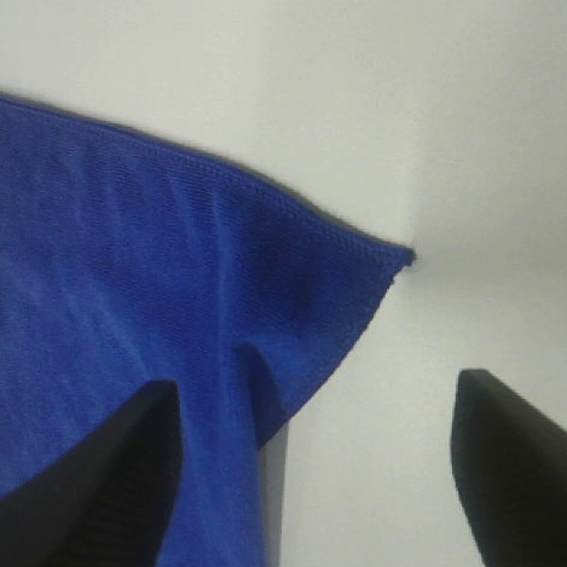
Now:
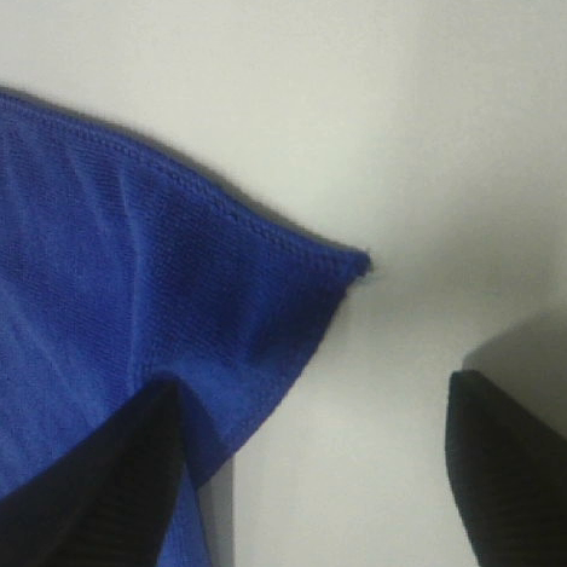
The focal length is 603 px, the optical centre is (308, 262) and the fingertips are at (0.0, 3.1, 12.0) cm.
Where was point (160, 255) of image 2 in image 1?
[248, 251]
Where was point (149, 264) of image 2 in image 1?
[239, 258]
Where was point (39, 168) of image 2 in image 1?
[138, 187]
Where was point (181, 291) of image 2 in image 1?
[264, 280]
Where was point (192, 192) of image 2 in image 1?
[275, 204]
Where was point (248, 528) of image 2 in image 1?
[298, 483]
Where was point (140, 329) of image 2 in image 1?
[231, 308]
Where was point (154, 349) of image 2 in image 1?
[243, 323]
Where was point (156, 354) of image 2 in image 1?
[244, 327]
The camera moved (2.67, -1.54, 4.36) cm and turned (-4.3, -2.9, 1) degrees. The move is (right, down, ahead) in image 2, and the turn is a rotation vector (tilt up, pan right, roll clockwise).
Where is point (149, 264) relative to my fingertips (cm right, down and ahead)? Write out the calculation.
Match in image 1: (239, 258)
Lens distortion: small
Corrected for the turn = (239, 258) rotated by (4.3, 2.9, -1) degrees = (269, 214)
Shift in x = 269 − 149 = 120 px
Pixels from centre = 269 − 308 = -39 px
Depth = (focal length × move right − pixels from centre × move ahead) ÷ shift = (603 × 2.67 − (-39) × 4.36) ÷ 120 = (1610.01 − (-170.04)) ÷ 120 = 1780.05 ÷ 120 = 14.8 cm
Right of the camera = (x − centre x) × depth ÷ focal length = (149 − 308) × 14.8 ÷ 603 = -3.9 cm
Down from the camera = (y − centre y) × depth ÷ focal length = (264 − 262) × 14.8 ÷ 603 = 0.0 cm
From the fingertips = (right, down, depth) − fingertips = (-3.9, 0.0, 14.8) − (0.0, 3.1, 12.0) = (-3.9, -3.1, 2.8) cm
Between the fingers? no
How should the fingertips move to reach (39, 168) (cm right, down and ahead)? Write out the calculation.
Match in image 1: (138, 187)
Lens distortion: small
Corrected for the turn = (138, 187) rotated by (4.3, 2.9, -1) degrees = (167, 145)
Shift in x = 167 − 39 = 128 px
Pixels from centre = 167 − 308 = -141 px
Depth = (focal length × move right − pixels from centre × move ahead) ÷ shift = (603 × 2.67 − (-141) × 4.36) ÷ 128 = (1610.01 − (-614.76)) ÷ 128 = 2224.77 ÷ 128 = 17.4 cm
Right of the camera = (x − centre x) × depth ÷ focal length = (39 − 308) × 17.4 ÷ 603 = -7.8 cm
Down from the camera = (y − centre y) × depth ÷ focal length = (168 − 262) × 17.4 ÷ 603 = -2.7 cm
From the fingertips = (right, down, depth) − fingertips = (-7.8, -2.7, 17.4) − (0.0, 3.1, 12.0) = (-7.8, -5.8, 5.4) cm
Between the fingers? no
